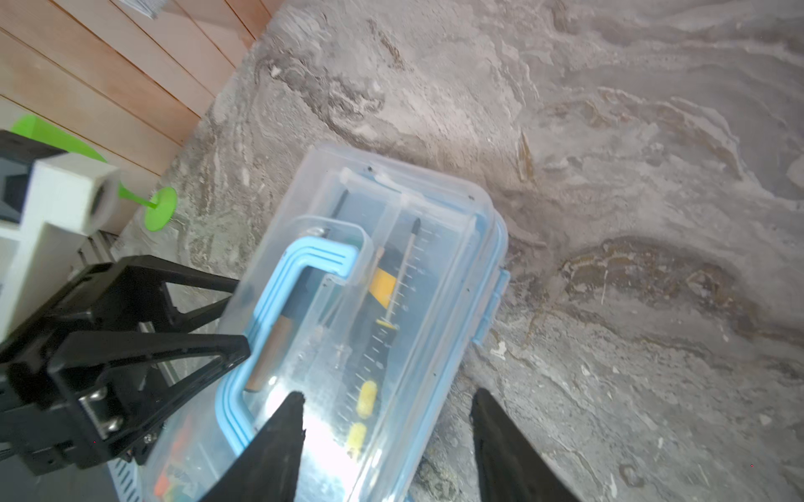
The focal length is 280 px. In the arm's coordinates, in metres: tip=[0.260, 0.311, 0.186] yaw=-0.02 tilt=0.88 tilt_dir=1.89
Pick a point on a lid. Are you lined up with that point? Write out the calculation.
Lid: at (361, 236)
Where the gripper would land, going straight down: (430, 382)
Error right in the image ≈ -0.034 m
Error up in the image ≈ 0.082 m
Image right, in the arm's axes = (cos(yaw), sin(yaw)) = (cos(-0.02), sin(-0.02)) = (1.000, -0.020)
Image up, in the arm's axes = (-sin(yaw), cos(yaw)) = (0.020, 1.000)
Move = error right · image right + error up · image up = -0.034 · (1.000, -0.020) + 0.082 · (0.020, 1.000) = (-0.032, 0.083) m
New position = tip + move = (0.260, 0.311) + (-0.032, 0.083) = (0.228, 0.394) m
Distance to move = √((-0.032)² + 0.083²) = 0.089 m
Lined up (within 0.02 m)? 0.089 ≥ 0.02, so no
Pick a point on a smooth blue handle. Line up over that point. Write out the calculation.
Smooth blue handle: at (319, 253)
Where the gripper would land, going straight down: (430, 382)
Error right in the image ≈ -0.057 m
Error up in the image ≈ 0.071 m
Image right, in the arm's axes = (cos(yaw), sin(yaw)) = (cos(-0.02), sin(-0.02)) = (1.000, -0.020)
Image up, in the arm's axes = (-sin(yaw), cos(yaw)) = (0.020, 1.000)
Move = error right · image right + error up · image up = -0.057 · (1.000, -0.020) + 0.071 · (0.020, 1.000) = (-0.056, 0.072) m
New position = tip + move = (0.260, 0.311) + (-0.056, 0.072) = (0.204, 0.383) m
Distance to move = √((-0.056)² + 0.072²) = 0.091 m
Lined up before moving (within 0.02 m)? 0.091 ≥ 0.02, so no
